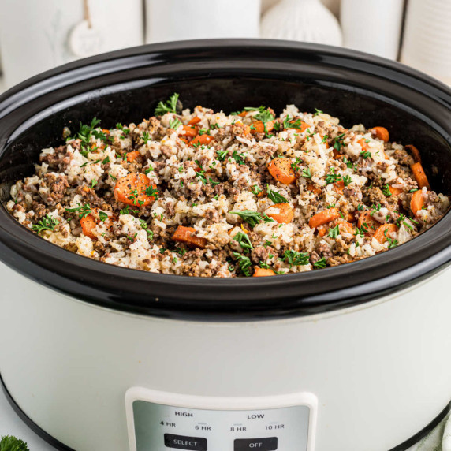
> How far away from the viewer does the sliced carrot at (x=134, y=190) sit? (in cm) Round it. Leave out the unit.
69
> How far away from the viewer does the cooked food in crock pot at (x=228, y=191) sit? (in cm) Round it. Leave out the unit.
69
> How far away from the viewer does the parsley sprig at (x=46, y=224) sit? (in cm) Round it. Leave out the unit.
67
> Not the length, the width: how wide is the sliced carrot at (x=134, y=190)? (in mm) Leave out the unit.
27
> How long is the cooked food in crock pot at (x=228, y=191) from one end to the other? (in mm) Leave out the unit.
285
